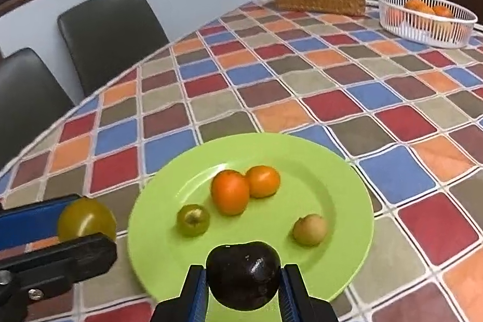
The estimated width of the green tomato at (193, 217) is 1 in.
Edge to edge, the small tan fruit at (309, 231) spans 1 in.
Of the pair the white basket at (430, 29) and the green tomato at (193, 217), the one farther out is the white basket.
